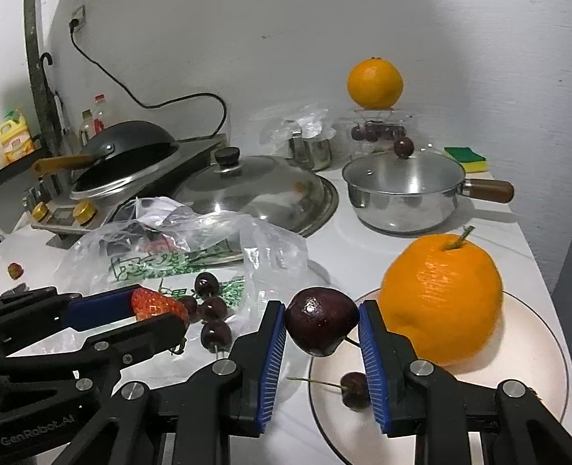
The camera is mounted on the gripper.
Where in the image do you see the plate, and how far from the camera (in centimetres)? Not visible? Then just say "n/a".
535,336, 17.1 cm

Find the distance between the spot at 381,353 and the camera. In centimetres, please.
8.5 cm

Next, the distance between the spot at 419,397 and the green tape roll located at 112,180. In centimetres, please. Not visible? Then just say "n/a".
n/a

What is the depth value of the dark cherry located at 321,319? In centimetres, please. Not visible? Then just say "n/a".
11.2 cm

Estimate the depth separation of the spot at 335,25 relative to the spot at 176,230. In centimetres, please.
17.1 cm

